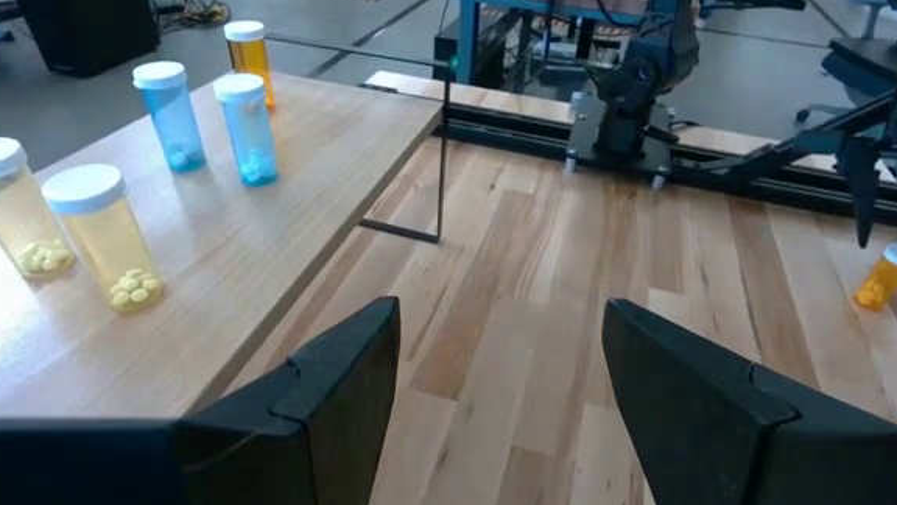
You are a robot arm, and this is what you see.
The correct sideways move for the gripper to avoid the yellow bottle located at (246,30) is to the right.
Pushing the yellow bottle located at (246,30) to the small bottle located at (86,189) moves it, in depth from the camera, closer
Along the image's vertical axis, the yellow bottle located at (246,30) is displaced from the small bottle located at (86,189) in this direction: up.
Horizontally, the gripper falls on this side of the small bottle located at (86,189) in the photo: right
